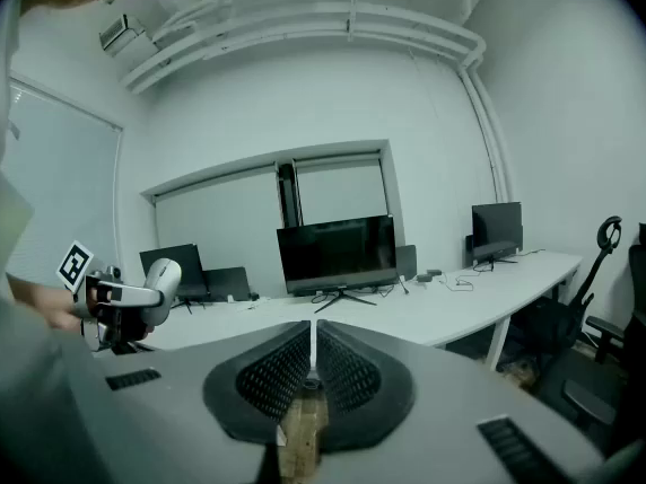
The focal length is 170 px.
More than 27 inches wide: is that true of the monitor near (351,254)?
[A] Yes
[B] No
[B] No
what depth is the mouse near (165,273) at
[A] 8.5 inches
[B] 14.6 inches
[A] 8.5 inches
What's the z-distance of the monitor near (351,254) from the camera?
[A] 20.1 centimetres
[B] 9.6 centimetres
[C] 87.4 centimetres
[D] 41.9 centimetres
[C] 87.4 centimetres
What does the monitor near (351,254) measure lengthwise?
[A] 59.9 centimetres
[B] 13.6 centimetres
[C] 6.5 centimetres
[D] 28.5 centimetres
[A] 59.9 centimetres
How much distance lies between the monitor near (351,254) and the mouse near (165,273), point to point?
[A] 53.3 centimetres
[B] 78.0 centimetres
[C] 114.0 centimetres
[B] 78.0 centimetres
